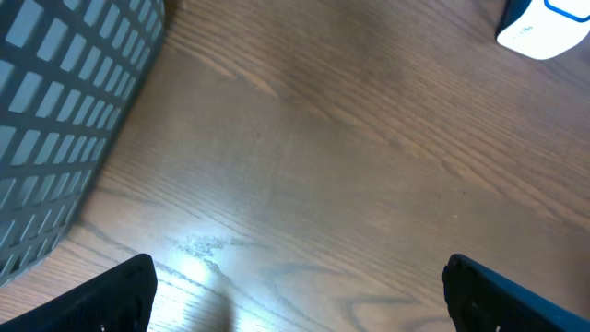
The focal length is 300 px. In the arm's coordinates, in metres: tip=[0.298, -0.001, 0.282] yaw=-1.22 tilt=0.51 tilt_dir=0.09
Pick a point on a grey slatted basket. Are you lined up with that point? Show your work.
Grey slatted basket: pixel (80, 45)
Spot straight below the gripper: (262, 200)
Offset right in the image ≈ -0.139 m
Offset up in the image ≈ 0.123 m
Image right, in the arm's axes = (cos(yaw), sin(yaw)) = (cos(-1.22), sin(-1.22)) = (0.344, -0.939)
Image up, in the arm's axes = (-sin(yaw), cos(yaw)) = (0.939, 0.344)
Move = offset right × image right + offset up × image up = -0.139 × (0.344, -0.939) + 0.123 × (0.939, 0.344) = (0.068, 0.173) m
Target = tip + move = (0.298, -0.001) + (0.068, 0.173) = (0.366, 0.172) m
Length of the move = √(0.068² + 0.173²) = 0.186 m
Lined up (within 0.02 m)? 0.186 ≥ 0.02, so no
